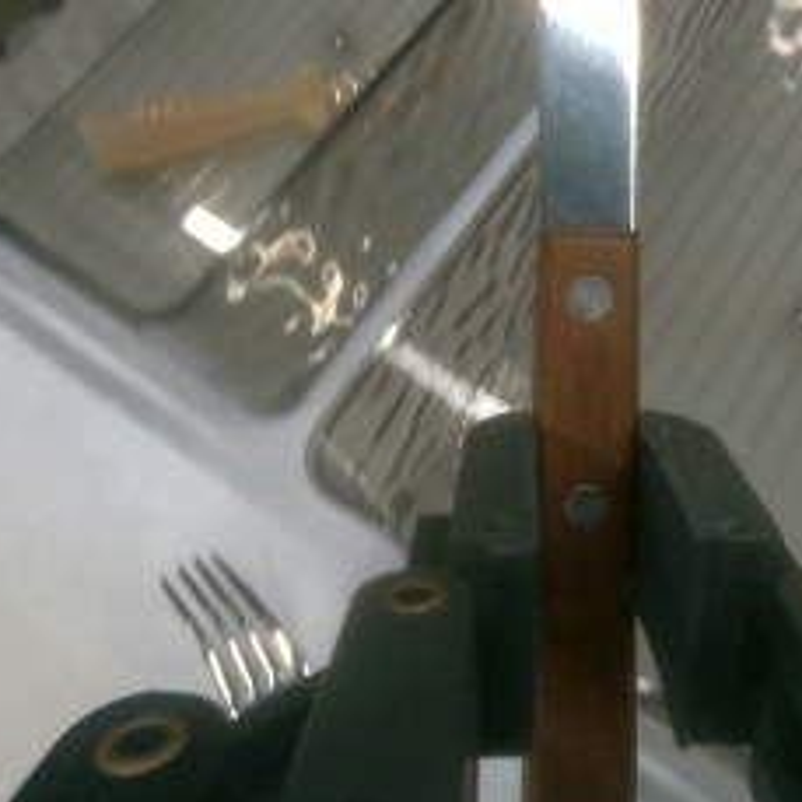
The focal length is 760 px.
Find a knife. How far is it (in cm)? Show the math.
Location: (583, 761)
Edge pixels: (539, 420), (637, 420)
Size in pixels = 637 - 539 = 98 px
Physical size ≈ 1.1 cm
Distance = focal length · physical size / size in pixels = 760 · 1.1 / 98 = 8.5 cm
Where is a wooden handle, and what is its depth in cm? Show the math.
Location: (138, 138)
Edge pixels: (89, 149), (332, 95)
Size in pixels = √((332 - 89)² + (149 - 95)²) = 249 px
Physical size ≈ 8.3 cm
Distance = focal length · physical size / size in pixels = 760 · 8.3 / 249 = 25.3 cm
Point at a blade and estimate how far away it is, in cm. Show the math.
Location: (604, 131)
Edge pixels: (541, 115), (635, 115)
Size in pixels = 635 - 541 = 94 px
Physical size ≈ 1.1 cm
Distance = focal length · physical size / size in pixels = 760 · 1.1 / 94 = 8.9 cm
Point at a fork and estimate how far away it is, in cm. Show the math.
Location: (246, 649)
Edge pixels: (200, 645), (264, 609)
Size in pixels = √((264 - 200)² + (645 - 609)²) = 73 px
Physical size ≈ 2.1 cm
Distance = focal length · physical size / size in pixels = 760 · 2.1 / 73 = 21.9 cm
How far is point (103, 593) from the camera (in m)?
0.225
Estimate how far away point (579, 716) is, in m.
0.086
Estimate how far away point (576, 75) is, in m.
0.089
